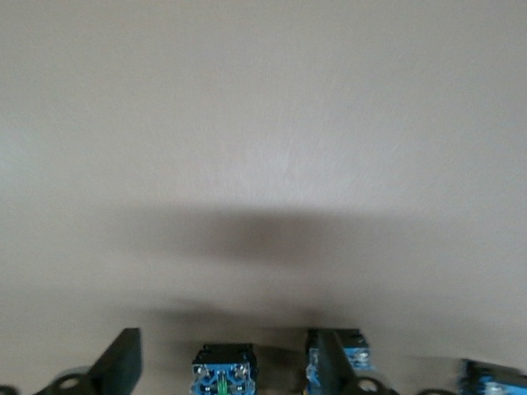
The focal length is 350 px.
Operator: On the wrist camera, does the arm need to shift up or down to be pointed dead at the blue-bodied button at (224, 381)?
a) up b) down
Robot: b
